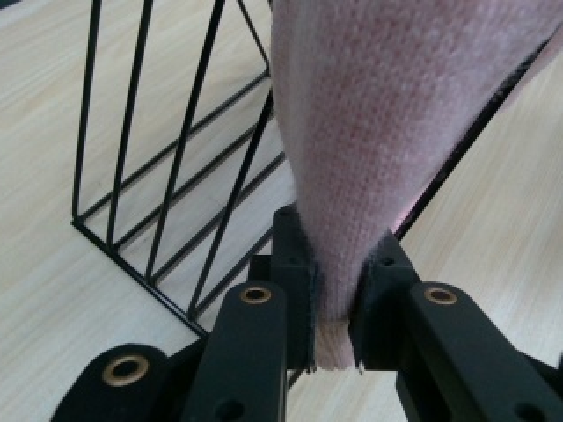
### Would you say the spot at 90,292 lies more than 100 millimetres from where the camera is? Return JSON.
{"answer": true}

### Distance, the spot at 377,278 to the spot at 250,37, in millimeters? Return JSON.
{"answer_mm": 322}

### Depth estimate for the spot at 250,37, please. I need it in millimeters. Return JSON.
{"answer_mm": 347}

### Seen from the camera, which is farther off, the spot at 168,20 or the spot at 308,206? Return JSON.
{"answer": "spot at 168,20"}

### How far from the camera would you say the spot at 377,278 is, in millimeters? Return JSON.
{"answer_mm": 79}

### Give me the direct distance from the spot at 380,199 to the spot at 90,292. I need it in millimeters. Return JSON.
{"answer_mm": 200}

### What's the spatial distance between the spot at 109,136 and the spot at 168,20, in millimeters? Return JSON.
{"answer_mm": 142}

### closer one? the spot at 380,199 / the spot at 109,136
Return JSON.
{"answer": "spot at 380,199"}

